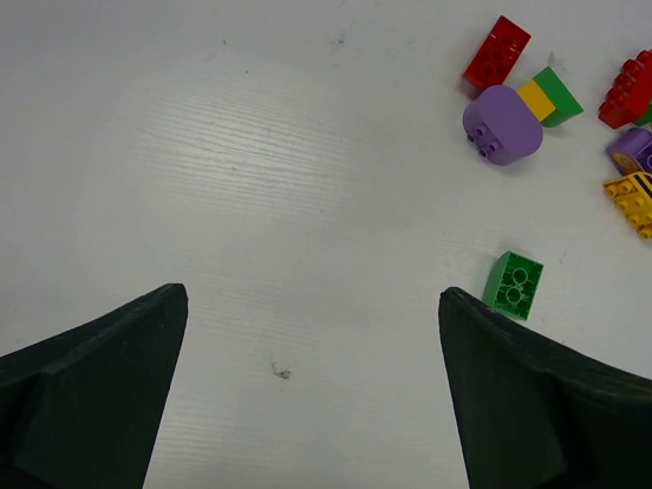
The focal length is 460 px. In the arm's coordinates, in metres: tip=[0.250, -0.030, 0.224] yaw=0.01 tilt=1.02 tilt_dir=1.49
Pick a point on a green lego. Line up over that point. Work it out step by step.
Green lego: at (514, 285)
Going straight down, the gripper lands at: (278, 301)
Offset right in the image ~ 0.183 m
Offset up in the image ~ 0.013 m
Image right, in the arm's axes = (cos(yaw), sin(yaw)) = (cos(0.01), sin(0.01)) = (1.000, 0.010)
Image up, in the arm's axes = (-sin(yaw), cos(yaw)) = (-0.010, 1.000)
Move = offset right * image right + offset up * image up = 0.183 * (1.000, 0.010) + 0.013 * (-0.010, 1.000) = (0.183, 0.015) m
New position = tip + move = (0.250, -0.030) + (0.183, 0.015) = (0.433, -0.015) m
Distance to move = sqrt(0.183**2 + 0.015**2) = 0.184 m
Lined up before the move (within 0.02 m)? 0.184 >= 0.02, so no
